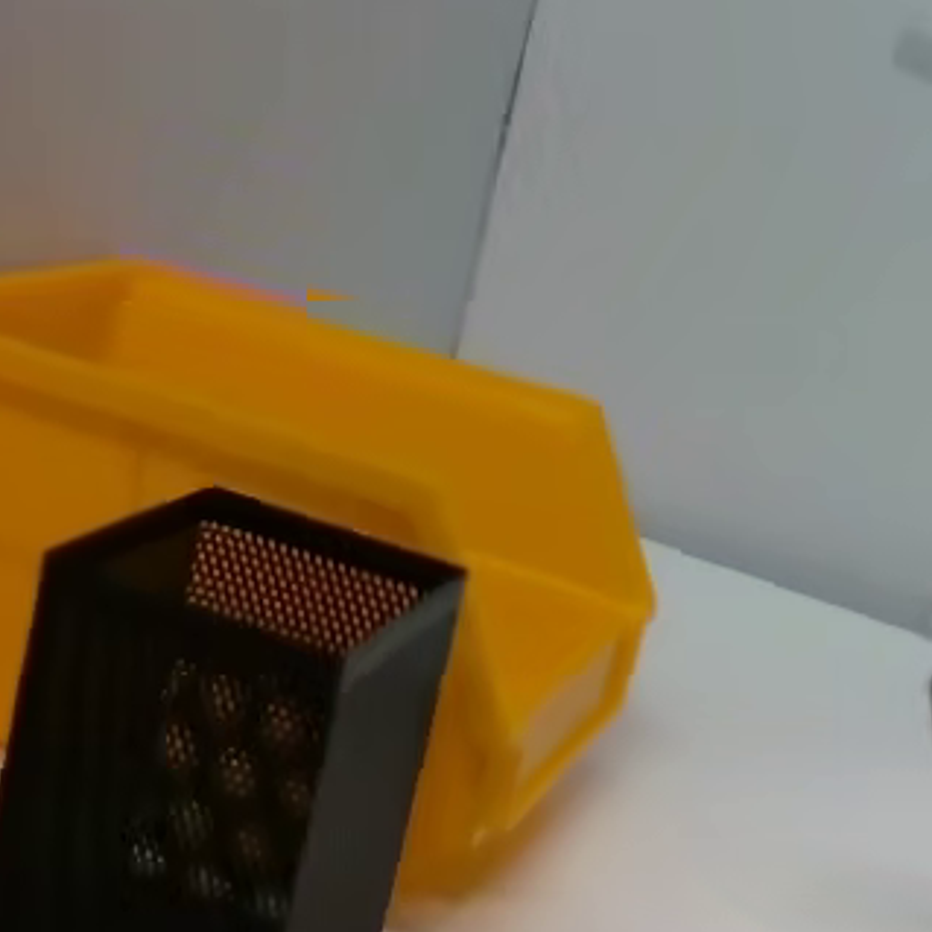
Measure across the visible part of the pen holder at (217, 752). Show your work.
Physical size ≈ 9.5 cm
Opposite edges: (16, 703), (417, 785)
Size in the image = √((417 - 16)² + (785 - 703)²) = 409 px
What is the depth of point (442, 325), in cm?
88.7
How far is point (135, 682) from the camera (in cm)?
37.3
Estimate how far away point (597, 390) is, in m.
0.893
